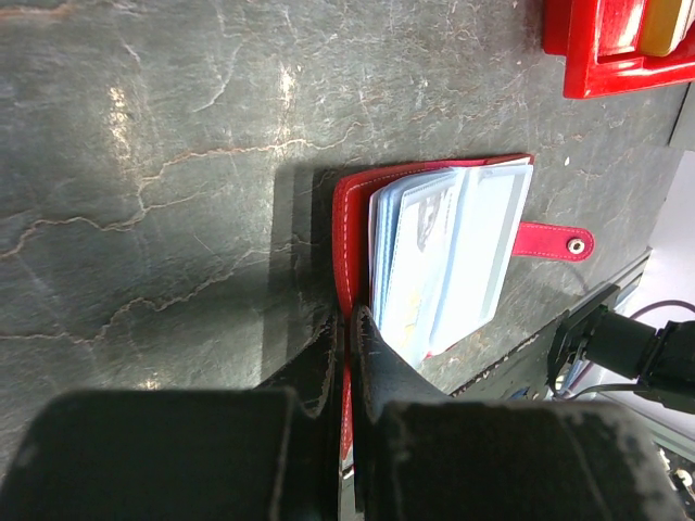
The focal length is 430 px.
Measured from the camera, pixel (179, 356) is 121 mm away.
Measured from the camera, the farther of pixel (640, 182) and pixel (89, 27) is pixel (640, 182).
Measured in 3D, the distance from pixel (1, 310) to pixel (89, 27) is 59 mm.
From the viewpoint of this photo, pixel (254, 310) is 135 mm away.
